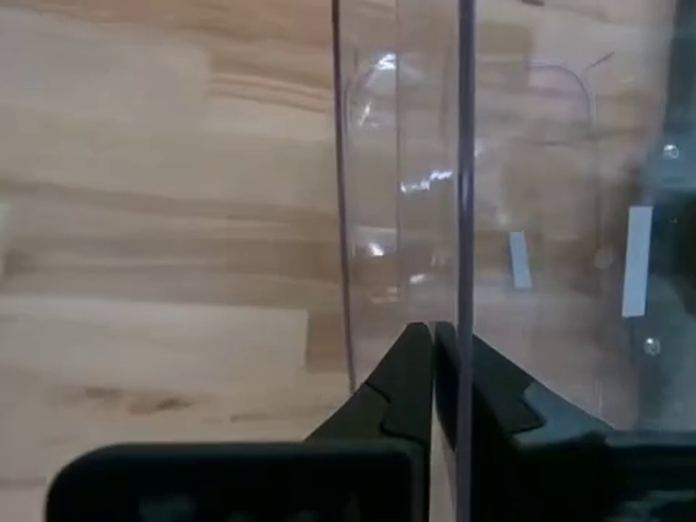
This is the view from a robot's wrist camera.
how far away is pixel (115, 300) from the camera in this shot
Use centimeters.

About 24.4 centimeters.

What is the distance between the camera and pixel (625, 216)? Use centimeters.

About 26.1 centimeters.

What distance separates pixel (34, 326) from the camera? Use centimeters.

About 24.1 centimeters.

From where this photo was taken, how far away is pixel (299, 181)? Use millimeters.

About 249 millimeters.

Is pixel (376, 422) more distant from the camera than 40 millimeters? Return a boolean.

True

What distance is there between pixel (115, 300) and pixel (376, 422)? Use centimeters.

About 21.7 centimeters.

